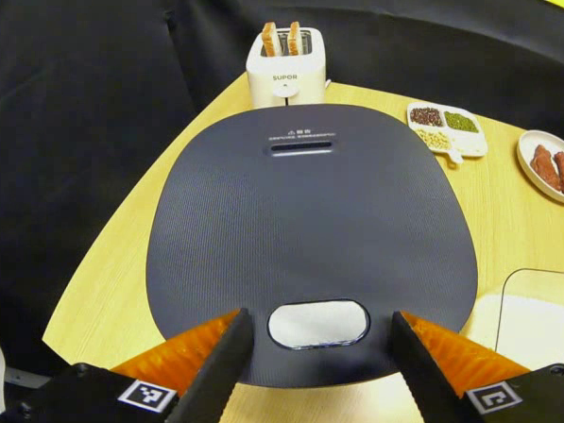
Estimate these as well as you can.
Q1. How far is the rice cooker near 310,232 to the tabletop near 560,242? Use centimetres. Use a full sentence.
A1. The Euclidean distance from the rice cooker near 310,232 to the tabletop near 560,242 measures 40.2 centimeters.

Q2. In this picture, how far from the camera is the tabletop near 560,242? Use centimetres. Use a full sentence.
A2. Along the camera's viewing axis, the tabletop near 560,242 is 29.6 centimeters out.

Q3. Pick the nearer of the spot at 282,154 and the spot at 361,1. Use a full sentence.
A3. Comparing the spot at 282,154 and the spot at 361,1, the smaller distance from the camera belongs to the spot at 282,154.

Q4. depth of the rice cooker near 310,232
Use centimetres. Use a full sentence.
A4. Judging by eye, the rice cooker near 310,232 is 17.7 centimeters from the camera.

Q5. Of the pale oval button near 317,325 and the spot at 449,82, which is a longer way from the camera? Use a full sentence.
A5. Of the pale oval button near 317,325 and the spot at 449,82, the camera is farther from the spot at 449,82.

